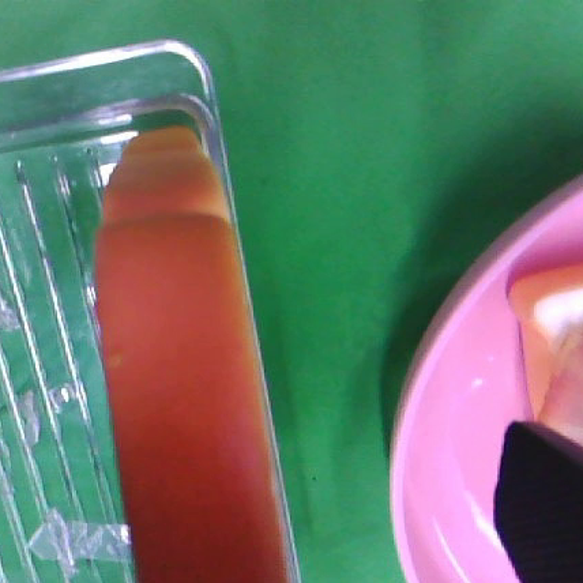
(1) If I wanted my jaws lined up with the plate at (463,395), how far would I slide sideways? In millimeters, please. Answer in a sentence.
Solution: In the left-right direction, the plate at (463,395) is displaced from the claw by 77 millimeters right.
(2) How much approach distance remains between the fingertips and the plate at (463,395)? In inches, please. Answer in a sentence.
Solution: In the gripper's forward direction, the gap from the tips to the plate at (463,395) measures 3 inches.
